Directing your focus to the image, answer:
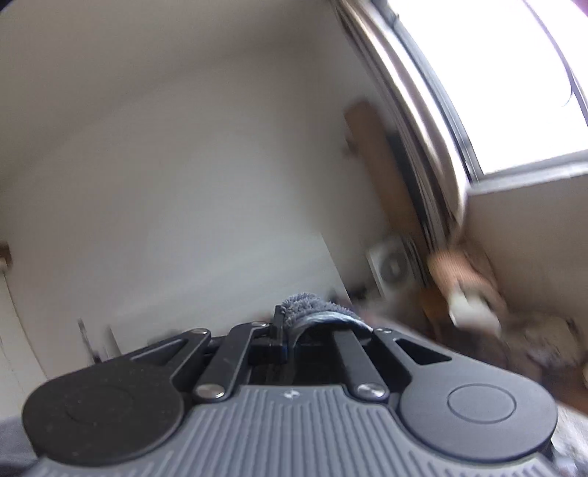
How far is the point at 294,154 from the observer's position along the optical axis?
6.114ft

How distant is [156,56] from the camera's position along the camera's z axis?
148.1cm

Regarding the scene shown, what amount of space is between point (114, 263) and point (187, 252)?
0.591 metres

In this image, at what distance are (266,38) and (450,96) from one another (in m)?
1.461

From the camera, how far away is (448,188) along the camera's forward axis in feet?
3.884

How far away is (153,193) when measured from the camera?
1725 millimetres

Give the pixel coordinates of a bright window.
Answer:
[496,73]

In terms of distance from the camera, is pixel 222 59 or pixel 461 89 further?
pixel 222 59

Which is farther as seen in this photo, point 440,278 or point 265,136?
point 265,136

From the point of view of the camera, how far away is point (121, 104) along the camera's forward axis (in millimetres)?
1645

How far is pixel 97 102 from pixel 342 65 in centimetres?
196.7

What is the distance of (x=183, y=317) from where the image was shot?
1684mm

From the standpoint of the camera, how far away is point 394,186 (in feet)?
5.438

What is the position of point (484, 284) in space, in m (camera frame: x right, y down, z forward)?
(0.850, 0.169, 0.972)

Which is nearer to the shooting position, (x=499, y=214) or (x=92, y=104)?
(x=499, y=214)

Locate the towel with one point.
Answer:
[305, 305]

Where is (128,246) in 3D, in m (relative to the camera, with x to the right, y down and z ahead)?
(-1.161, -0.001, 1.699)

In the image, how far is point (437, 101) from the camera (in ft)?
3.815

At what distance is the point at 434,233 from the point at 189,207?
160.2 centimetres
